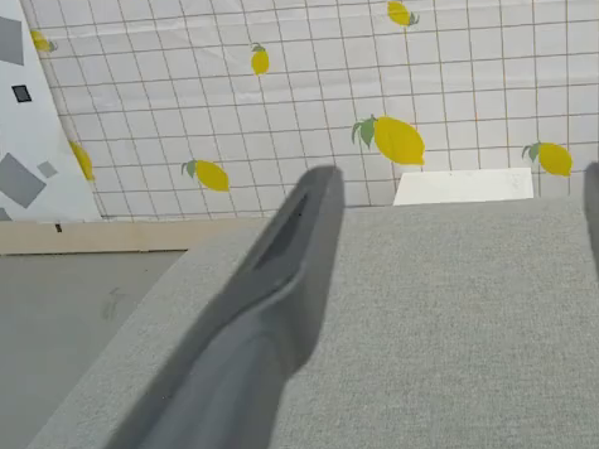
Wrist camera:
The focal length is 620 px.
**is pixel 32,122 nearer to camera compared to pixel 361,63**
no

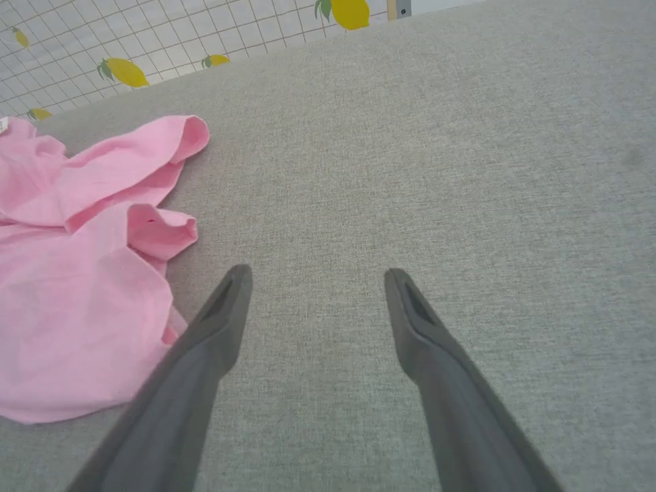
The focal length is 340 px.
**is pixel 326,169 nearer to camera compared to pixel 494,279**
no

